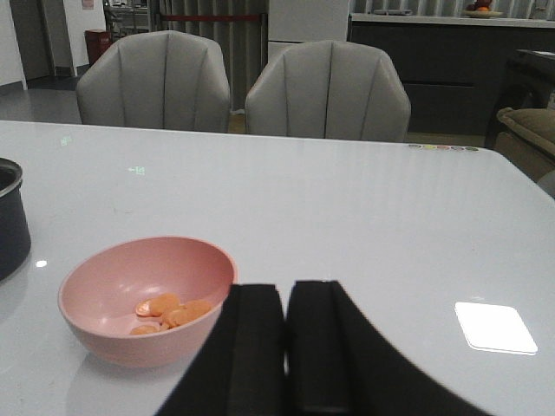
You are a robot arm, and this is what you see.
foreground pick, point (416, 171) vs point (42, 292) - point (42, 292)
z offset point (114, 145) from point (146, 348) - 54.1 cm
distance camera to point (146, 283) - 39.4 cm
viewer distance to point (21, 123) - 94.2 cm
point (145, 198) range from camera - 61.3 cm
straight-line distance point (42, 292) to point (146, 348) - 18.5 cm
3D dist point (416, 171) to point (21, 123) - 83.3 cm
